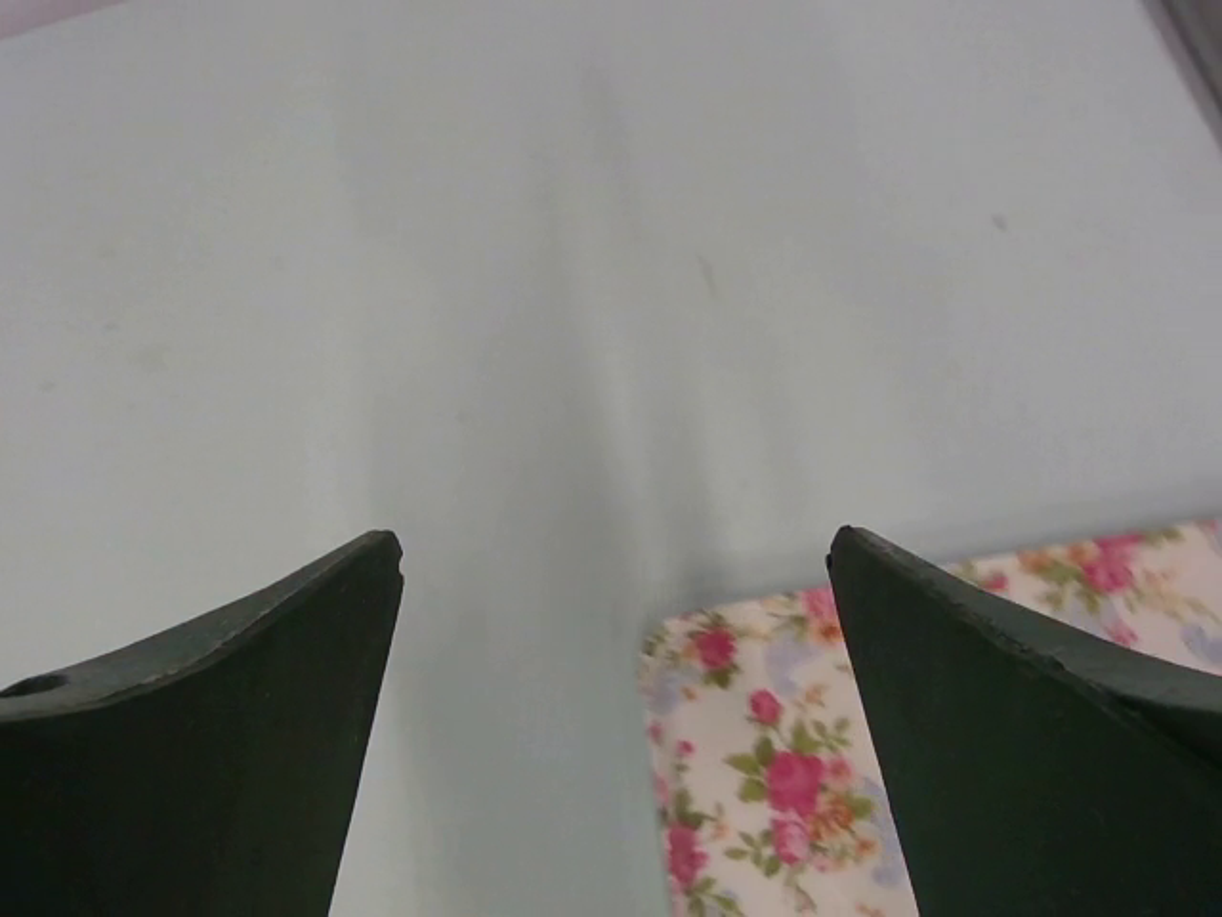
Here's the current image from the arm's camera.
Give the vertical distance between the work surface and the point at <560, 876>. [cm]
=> Approx. 0 cm
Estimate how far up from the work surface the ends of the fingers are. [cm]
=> Approx. 18 cm
